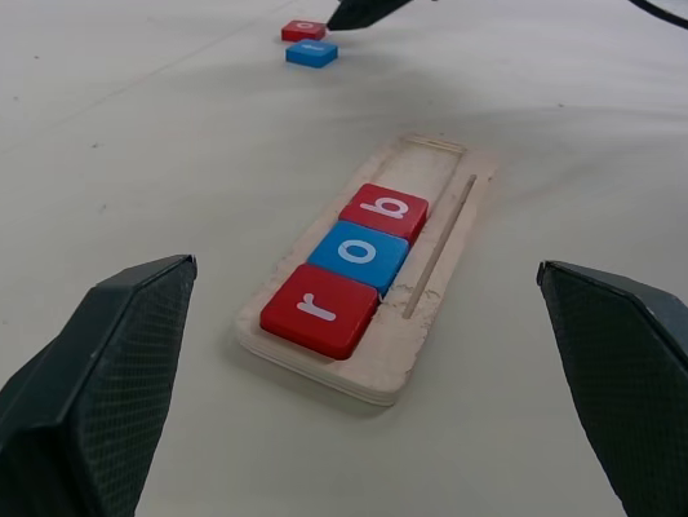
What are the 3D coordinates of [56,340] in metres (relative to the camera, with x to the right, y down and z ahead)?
(-0.038, 0.011, 0.066)

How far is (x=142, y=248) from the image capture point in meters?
0.224

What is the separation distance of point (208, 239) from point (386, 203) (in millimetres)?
83

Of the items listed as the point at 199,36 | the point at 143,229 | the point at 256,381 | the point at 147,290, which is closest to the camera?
the point at 147,290

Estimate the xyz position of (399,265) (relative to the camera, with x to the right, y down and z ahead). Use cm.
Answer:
(2.2, 0.3, 20.6)

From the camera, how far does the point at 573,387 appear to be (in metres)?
0.093

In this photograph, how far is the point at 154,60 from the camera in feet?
1.332

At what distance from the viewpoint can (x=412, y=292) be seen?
199 mm

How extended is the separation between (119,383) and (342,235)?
0.501ft

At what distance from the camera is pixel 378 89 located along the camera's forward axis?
36.6cm

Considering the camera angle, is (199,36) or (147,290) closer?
(147,290)

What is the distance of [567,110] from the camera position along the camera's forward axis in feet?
1.165

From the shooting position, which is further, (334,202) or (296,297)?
(334,202)

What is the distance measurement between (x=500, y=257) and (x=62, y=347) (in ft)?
0.654

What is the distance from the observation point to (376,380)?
0.543 ft

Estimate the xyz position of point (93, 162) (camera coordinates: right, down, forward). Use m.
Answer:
(-0.140, -0.054, 0.279)

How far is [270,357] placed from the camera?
0.578ft

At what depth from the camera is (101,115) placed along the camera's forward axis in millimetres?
324

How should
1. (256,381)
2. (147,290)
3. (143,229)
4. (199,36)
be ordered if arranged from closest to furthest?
(147,290) < (256,381) < (143,229) < (199,36)

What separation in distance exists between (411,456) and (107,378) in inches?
4.53

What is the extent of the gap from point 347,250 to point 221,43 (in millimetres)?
318

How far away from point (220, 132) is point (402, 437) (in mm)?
223

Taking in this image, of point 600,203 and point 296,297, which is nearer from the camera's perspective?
point 296,297
